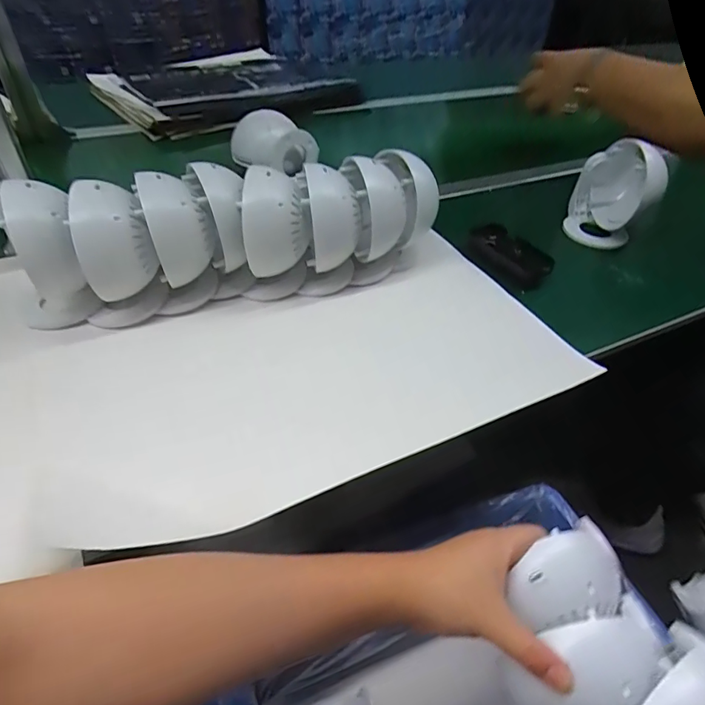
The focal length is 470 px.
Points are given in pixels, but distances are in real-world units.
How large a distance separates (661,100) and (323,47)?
81.05 inches

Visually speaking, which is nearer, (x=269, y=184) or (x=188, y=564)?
(x=188, y=564)

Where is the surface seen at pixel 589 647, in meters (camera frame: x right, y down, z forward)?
(0.147, 0.183, 0.292)

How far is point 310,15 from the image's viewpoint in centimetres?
207.8

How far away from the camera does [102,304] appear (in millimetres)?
467

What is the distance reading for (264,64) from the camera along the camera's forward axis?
1245 mm

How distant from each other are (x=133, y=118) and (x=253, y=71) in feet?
1.227

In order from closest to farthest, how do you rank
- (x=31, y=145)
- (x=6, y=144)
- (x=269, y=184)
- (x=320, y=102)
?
1. (x=269, y=184)
2. (x=6, y=144)
3. (x=31, y=145)
4. (x=320, y=102)

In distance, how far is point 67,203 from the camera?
417 millimetres

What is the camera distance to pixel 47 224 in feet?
1.392

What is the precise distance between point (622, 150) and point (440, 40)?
227.3cm

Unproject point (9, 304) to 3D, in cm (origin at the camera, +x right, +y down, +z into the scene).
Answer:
(-34.9, -4.9, 47.9)

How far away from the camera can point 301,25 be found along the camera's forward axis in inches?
83.81

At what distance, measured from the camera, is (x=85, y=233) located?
42.2cm

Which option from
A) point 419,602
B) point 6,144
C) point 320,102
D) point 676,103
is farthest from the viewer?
point 320,102

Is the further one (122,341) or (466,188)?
(466,188)

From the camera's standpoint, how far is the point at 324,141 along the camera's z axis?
1.115 metres

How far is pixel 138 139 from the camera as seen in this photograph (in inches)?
34.36

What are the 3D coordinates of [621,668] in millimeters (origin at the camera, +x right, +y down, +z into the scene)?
(162, 190, 283)

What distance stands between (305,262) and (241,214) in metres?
0.086

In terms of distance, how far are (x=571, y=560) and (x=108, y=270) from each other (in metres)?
0.455

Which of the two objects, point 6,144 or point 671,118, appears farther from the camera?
point 671,118

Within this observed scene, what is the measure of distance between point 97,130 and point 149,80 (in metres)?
0.336
